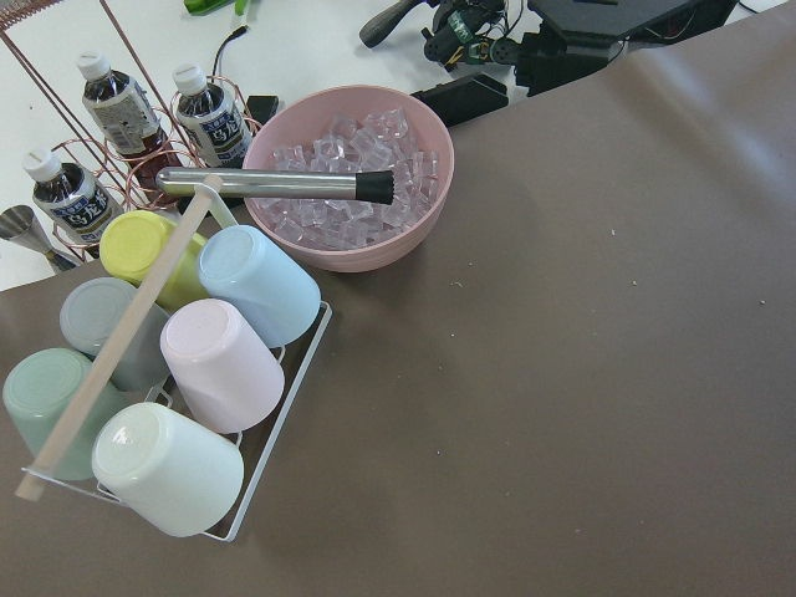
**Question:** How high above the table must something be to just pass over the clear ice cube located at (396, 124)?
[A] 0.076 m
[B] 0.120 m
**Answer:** A

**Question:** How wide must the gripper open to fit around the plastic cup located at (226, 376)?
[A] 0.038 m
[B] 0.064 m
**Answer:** B

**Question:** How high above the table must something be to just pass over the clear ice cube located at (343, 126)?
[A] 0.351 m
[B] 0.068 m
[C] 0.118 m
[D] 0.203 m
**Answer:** B

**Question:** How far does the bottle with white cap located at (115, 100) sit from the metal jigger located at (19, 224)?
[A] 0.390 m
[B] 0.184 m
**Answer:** B

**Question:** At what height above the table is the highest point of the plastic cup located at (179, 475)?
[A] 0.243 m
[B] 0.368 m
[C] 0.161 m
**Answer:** C

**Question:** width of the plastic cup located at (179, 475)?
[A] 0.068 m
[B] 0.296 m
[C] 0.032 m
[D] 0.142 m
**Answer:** A

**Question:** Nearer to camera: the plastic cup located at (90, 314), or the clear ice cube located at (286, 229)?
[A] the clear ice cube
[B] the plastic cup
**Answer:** B

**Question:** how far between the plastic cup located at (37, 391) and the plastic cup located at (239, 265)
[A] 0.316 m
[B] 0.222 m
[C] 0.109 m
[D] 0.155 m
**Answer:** D

